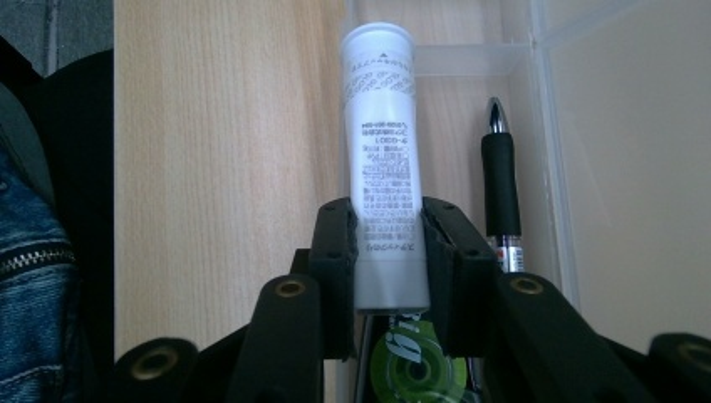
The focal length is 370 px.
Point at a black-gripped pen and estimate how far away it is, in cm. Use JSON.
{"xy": [502, 188], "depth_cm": 13.3}
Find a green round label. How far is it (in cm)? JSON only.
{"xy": [418, 360], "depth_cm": 11.6}
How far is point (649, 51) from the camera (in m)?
0.152
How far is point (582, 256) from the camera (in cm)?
13.6
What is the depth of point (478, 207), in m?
0.141
